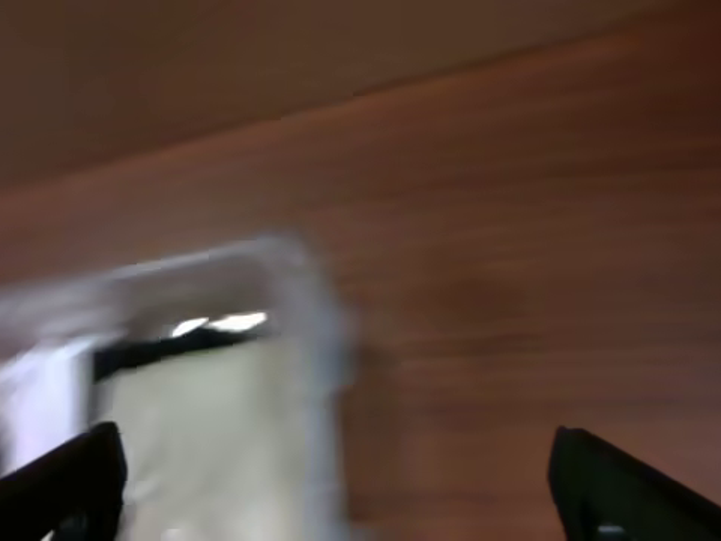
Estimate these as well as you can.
The range from the camera to the surface at column 446, row 157 is 398 millimetres.
Checking the surface at column 196, row 65 against the surface at column 69, row 280, the one with less depth is the surface at column 196, row 65.
As for the surface at column 679, row 62 and the surface at column 128, row 292, the farther away is the surface at column 128, row 292.
From the viewpoint of this photo, the surface at column 74, row 404 is 427 millimetres away.
